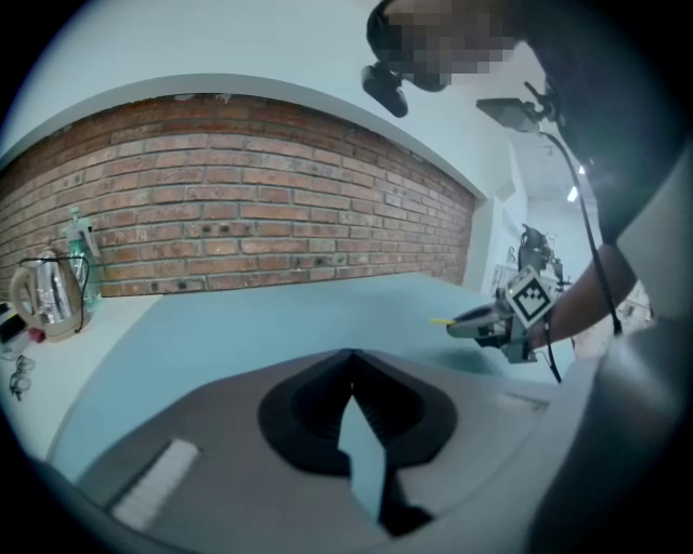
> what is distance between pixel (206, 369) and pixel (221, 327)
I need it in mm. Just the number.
126
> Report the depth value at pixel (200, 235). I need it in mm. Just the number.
399
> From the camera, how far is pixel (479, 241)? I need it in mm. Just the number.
1265
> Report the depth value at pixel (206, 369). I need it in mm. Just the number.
192
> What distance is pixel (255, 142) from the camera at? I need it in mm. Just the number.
398
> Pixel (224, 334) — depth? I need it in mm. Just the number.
281
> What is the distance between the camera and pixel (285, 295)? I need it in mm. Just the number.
498
